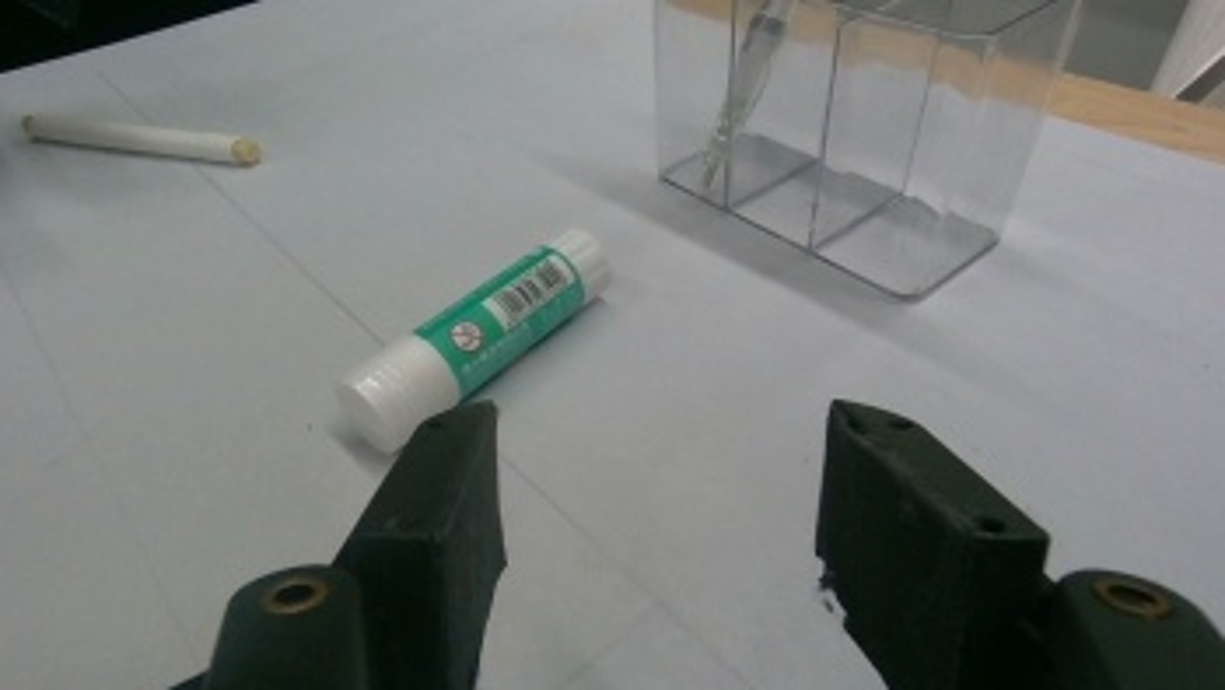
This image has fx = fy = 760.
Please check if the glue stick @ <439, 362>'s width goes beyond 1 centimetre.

yes

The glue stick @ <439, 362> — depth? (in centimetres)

The camera is 21.7 centimetres from the glue stick @ <439, 362>.

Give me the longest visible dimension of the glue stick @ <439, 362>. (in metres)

That's around 0.098 metres.

